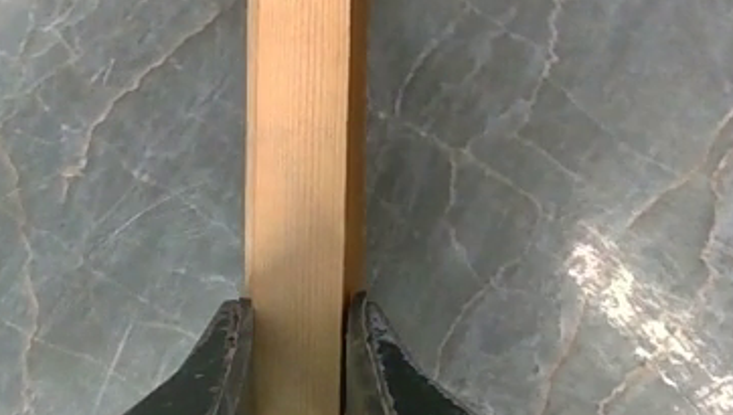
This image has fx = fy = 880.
Report the depth value at the spot at (116, 197). Report lengths in cm. Answer: 16.1
distance from camera to the spot at (71, 31), in cm? Answer: 15.9
Is the spot at (254, 333) less than 5.7 cm from the camera? Yes or no? Answer: no
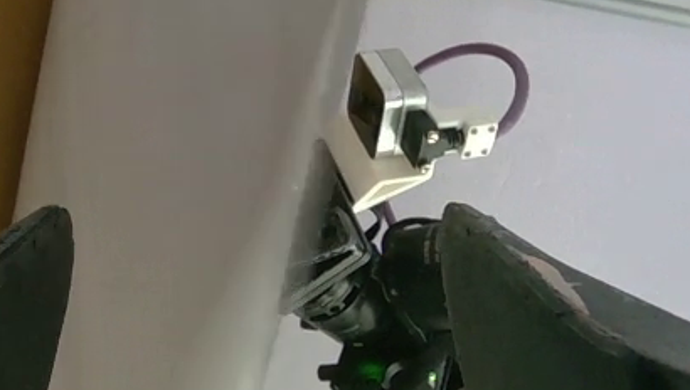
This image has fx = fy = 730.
Report the depth value at the spot at (84, 163). Report lengths in cm. Answer: 31.7
distance from camera to the spot at (542, 4), in cm? Answer: 102.6
Is the spot at (667, 268) less than 60 cm from the camera? Yes or no? Answer: no
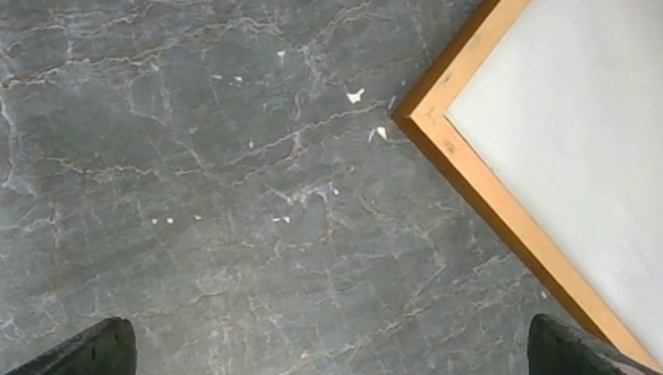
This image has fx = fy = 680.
Report the depth value at the spot at (393, 279). Report lengths in cm. Answer: 38.6
distance from camera to the spot at (554, 194), in cm? Answer: 43.3
Is the spot at (204, 156) less than 83 cm from the camera? Yes or no? Answer: yes
